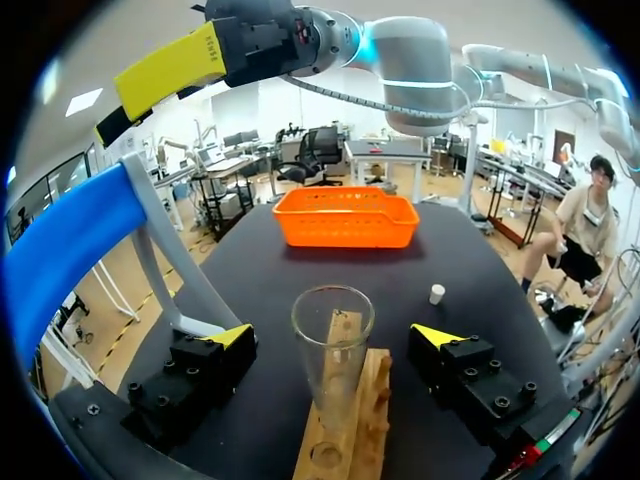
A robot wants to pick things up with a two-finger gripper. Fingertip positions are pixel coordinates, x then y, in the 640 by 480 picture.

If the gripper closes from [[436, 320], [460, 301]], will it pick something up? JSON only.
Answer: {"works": false, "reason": "misses"}

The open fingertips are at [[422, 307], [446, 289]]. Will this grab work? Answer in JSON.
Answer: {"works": true}

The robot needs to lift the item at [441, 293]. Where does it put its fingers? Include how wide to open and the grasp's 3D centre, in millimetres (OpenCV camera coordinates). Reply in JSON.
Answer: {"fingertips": [[423, 294], [447, 302]], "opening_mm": 42, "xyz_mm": [166, 77, 301]}

